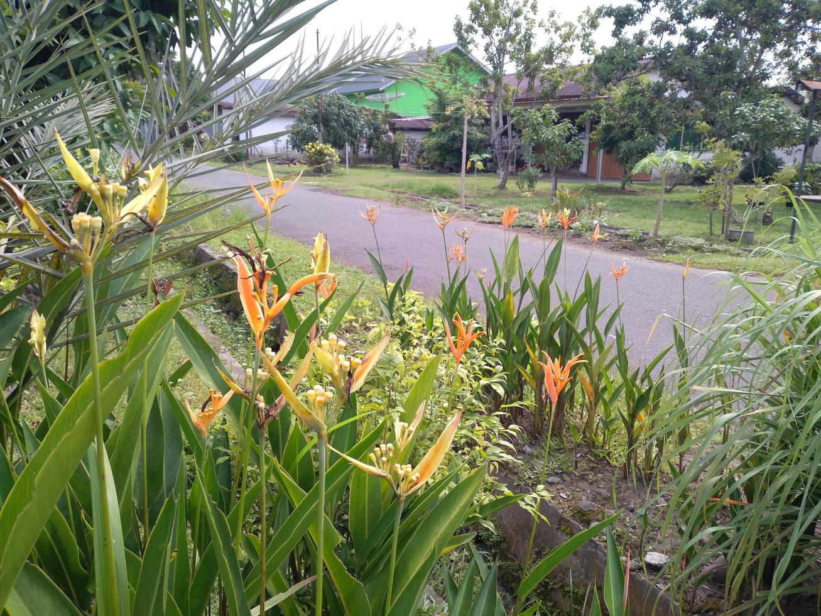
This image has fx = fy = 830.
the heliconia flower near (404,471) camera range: 31.0 inches.
